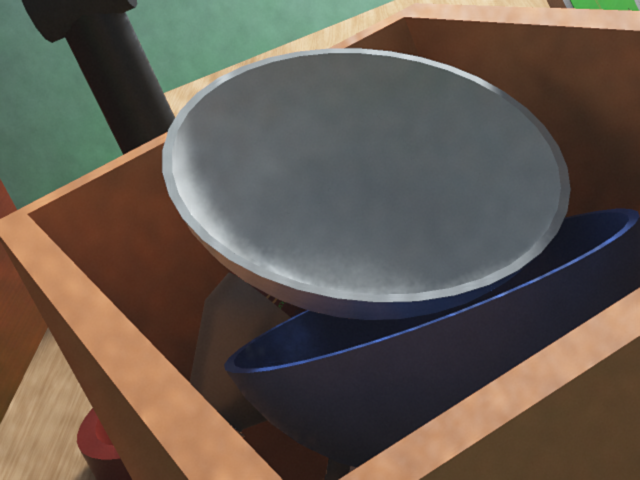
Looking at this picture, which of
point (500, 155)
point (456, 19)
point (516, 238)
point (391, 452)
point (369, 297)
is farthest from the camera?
point (456, 19)

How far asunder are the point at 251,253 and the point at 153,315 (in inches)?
4.29

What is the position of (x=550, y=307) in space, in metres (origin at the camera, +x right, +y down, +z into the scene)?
(0.057, 0.017, 0.289)

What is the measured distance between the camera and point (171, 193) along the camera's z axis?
0.35 meters

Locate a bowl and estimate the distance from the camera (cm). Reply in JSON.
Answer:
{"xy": [365, 181], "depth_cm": 41.3}

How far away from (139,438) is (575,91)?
0.20 metres

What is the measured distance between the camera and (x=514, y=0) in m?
1.15

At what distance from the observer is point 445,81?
1.362 ft

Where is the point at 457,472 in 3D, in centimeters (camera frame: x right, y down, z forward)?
(2.3, 3.8, 19.4)

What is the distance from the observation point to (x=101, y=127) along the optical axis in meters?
3.31

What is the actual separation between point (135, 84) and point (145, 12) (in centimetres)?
229.6

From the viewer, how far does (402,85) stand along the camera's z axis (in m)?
0.42

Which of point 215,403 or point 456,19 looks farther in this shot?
point 456,19

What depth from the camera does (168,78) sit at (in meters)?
3.17

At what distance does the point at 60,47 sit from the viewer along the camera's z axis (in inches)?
126.88

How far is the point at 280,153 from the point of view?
1.355ft

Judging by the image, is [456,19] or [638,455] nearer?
[638,455]

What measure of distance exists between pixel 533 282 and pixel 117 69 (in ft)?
2.08
